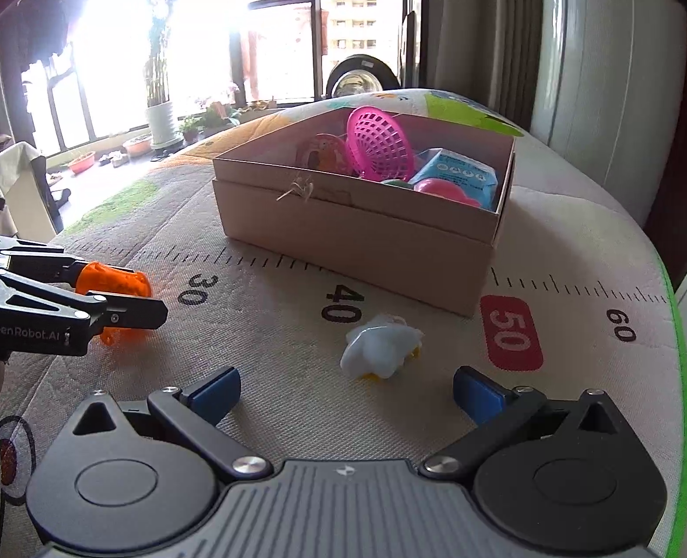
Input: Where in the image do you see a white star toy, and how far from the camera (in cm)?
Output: (380, 348), 13.6 centimetres
